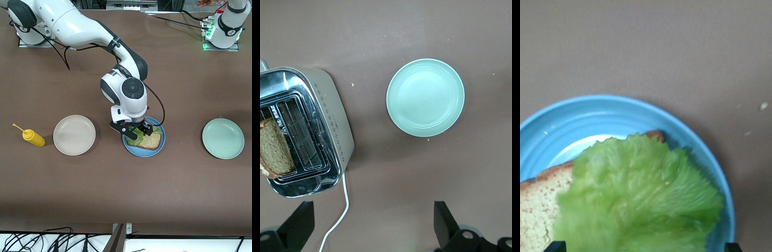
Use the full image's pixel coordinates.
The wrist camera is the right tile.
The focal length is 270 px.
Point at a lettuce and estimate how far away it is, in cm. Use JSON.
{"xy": [637, 213], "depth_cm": 18.3}
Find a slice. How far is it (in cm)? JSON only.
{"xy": [535, 207], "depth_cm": 21.0}
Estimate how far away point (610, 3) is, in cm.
21.4
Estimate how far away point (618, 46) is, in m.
0.217
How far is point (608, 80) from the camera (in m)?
0.221
